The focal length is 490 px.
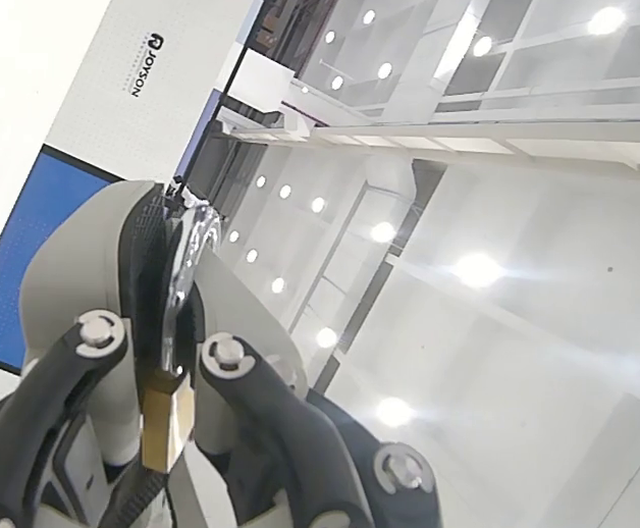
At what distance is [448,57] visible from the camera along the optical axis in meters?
6.394

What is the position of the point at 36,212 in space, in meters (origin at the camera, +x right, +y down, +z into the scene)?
(-1.768, -0.318, 2.759)

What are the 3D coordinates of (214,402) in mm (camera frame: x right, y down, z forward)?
(-19, 26, 91)

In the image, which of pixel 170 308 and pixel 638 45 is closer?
pixel 170 308

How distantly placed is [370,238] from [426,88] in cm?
202.3

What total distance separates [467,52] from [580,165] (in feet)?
6.578

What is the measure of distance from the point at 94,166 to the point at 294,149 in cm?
578.0

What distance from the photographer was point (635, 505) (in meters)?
4.504

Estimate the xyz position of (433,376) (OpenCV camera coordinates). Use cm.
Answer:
(120.2, 122.9, 596.0)

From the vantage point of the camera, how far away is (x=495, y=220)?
19.782 feet

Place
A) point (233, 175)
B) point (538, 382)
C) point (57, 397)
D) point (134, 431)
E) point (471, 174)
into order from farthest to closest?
point (233, 175) → point (471, 174) → point (538, 382) → point (134, 431) → point (57, 397)

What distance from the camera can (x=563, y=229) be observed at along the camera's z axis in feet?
17.930

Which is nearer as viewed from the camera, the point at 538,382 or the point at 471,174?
the point at 538,382

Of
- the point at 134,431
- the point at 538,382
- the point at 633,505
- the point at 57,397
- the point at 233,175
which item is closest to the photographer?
the point at 57,397

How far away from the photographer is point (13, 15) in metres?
0.213

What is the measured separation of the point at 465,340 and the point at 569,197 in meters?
1.756

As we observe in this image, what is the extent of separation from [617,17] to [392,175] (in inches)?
111.80

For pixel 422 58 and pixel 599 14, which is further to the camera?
pixel 422 58

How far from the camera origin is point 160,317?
0.117 m

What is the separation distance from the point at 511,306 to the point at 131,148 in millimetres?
4277

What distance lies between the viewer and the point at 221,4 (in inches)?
108.46

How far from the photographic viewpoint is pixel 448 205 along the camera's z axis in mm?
6506

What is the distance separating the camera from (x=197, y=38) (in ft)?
9.041
